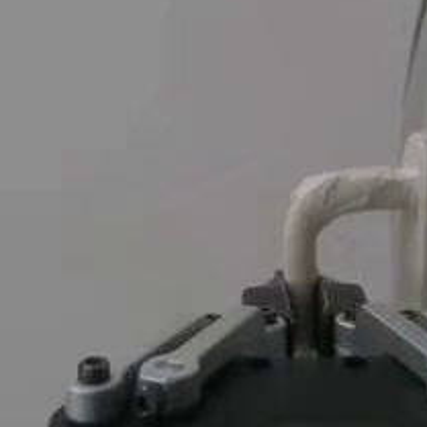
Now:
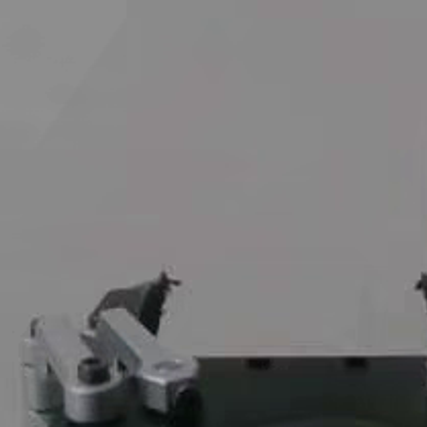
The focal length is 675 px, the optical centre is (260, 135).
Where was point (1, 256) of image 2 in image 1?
[75, 244]
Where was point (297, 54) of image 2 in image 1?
[376, 31]
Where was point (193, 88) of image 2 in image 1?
[267, 69]
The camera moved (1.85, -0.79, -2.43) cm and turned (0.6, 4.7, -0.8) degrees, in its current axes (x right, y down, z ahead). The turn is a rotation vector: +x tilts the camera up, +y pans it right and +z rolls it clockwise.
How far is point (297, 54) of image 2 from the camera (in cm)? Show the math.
Same point in image 1: (376, 31)
Lens distortion: small
Corrected for the turn = (376, 31) rotated by (-0.6, -4.7, 0.8) degrees = (321, 41)
Disparity in x = 321 − 297 = 24 px
Pixels from centre = 321 − 260 = 61 px
Depth = (focal length × move right − pixels from centre × move ahead) ÷ disparity = (675 × 1.85 − 61 × (-2.43)) ÷ 24 = (1248.75 − (-148.23)) ÷ 24 = 1396.98 ÷ 24 = 58.2 cm
